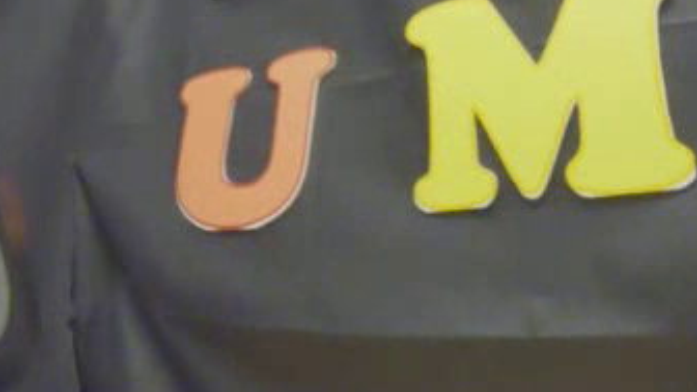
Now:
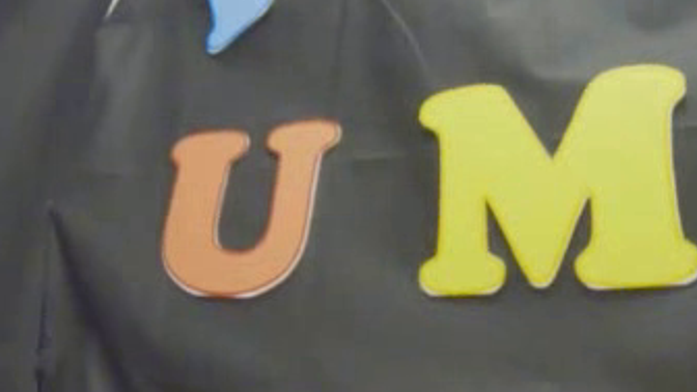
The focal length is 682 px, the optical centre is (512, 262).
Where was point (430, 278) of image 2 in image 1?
[424, 196]
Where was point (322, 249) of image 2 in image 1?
[321, 174]
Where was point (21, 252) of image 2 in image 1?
[46, 206]
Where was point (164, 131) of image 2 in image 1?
[173, 76]
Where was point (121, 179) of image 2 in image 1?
[135, 126]
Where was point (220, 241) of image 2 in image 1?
[228, 175]
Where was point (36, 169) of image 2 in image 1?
[54, 126]
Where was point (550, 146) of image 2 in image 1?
[535, 52]
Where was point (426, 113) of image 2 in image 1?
[412, 29]
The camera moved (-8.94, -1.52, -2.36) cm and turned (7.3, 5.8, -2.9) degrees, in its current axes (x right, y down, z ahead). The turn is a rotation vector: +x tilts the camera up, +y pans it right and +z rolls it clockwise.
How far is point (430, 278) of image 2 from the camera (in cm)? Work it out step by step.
Same point in image 1: (424, 196)
Lens distortion: too large to triangulate
Depth ~ 87.2 cm
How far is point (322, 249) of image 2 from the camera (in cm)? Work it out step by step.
Same point in image 1: (321, 174)
Lens distortion: too large to triangulate
Depth ~ 93.4 cm
